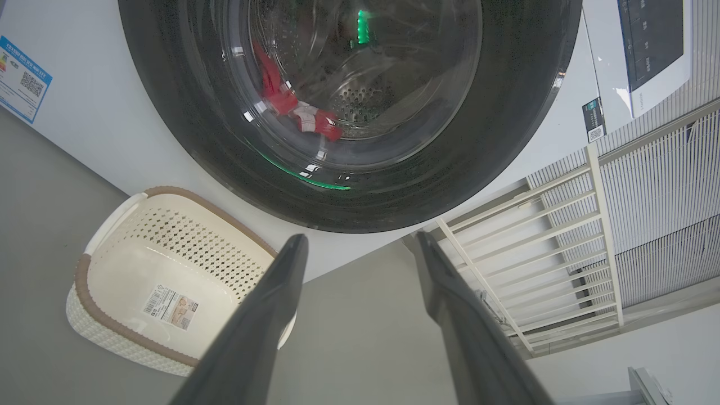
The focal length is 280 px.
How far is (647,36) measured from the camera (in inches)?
12.32

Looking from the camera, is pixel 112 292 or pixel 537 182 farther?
pixel 537 182

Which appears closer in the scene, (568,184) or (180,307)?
(180,307)

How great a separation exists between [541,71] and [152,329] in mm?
654

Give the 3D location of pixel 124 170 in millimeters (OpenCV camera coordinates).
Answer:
(-393, -80, 440)

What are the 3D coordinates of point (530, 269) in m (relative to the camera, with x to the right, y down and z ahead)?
(1.180, 0.354, 1.869)

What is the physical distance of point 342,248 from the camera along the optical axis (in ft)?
1.817

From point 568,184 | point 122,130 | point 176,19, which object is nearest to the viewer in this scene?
point 176,19

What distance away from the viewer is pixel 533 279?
6.336ft

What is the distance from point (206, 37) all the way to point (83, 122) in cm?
25.4

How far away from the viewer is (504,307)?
2.128 m

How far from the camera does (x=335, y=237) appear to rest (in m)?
0.534

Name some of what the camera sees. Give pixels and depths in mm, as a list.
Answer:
- white slatted railing (562, 253): 1756 mm

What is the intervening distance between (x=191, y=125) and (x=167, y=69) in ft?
0.225

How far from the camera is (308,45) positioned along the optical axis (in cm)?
39.1

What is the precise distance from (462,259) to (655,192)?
1.117 meters

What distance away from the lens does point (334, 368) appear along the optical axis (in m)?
0.737

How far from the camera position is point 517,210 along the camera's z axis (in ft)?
5.335
